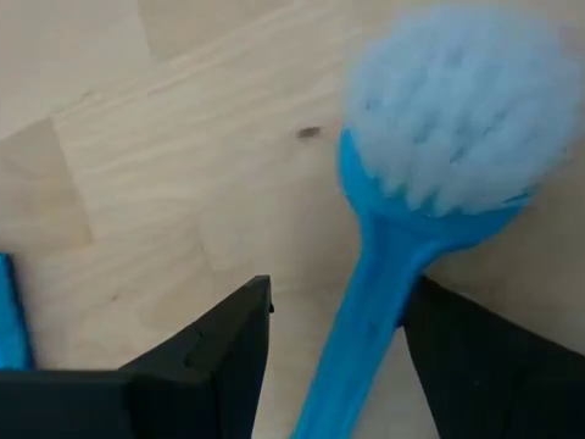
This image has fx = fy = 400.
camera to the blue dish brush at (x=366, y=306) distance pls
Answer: I'd say 9.8 cm.
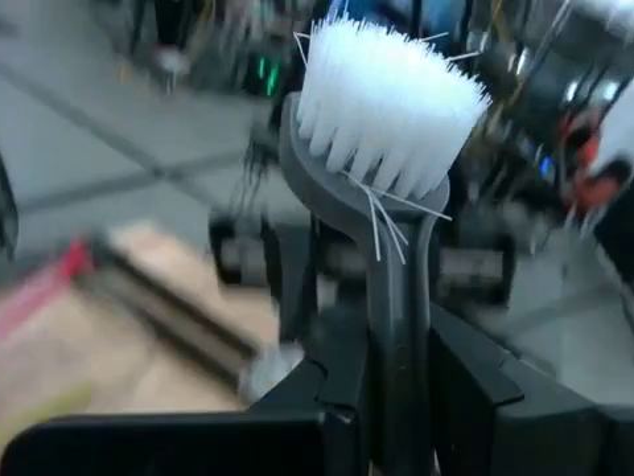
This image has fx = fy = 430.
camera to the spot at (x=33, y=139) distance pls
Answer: I'd say 244.0 cm.
